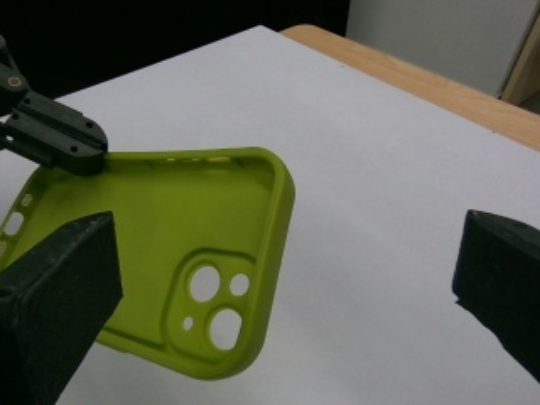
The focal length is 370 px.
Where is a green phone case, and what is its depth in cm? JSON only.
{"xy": [199, 203], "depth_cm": 14.0}
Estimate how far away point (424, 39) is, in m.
1.47
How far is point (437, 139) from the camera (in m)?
0.38
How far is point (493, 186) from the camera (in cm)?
32.3
